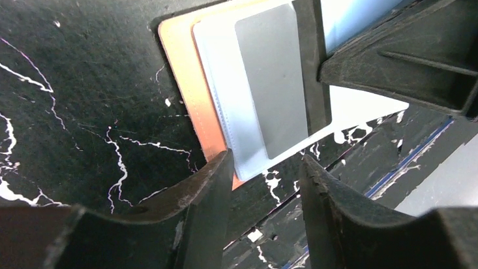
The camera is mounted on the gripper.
Prompt: What lateral offset separates the card holder seen at [183, 69] from the gripper's fingertips in centimeters?
Response: 3.8 cm to the left, approximately.

Prompt: Give the along-axis distance from the fingertip plane to the silver-grey credit card seen at [274, 78]. (Unit: centimeters)
Response: The silver-grey credit card seen at [274, 78] is 3.9 cm ahead.

Prompt: Would the gripper still be short of the card holder seen at [183, 69] after advancing 4 cm in the direction it points? Write 1 for yes and 0 for no.
Response: 0

